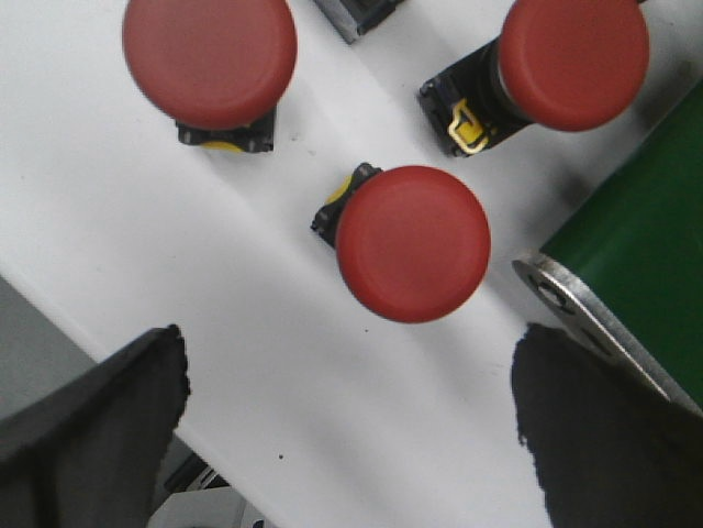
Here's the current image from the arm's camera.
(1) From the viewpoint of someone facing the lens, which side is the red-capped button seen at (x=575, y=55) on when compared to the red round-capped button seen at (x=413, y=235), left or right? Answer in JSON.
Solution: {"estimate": "left"}
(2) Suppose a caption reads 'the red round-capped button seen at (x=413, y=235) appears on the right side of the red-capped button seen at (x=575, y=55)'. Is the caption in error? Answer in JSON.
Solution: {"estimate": "yes"}
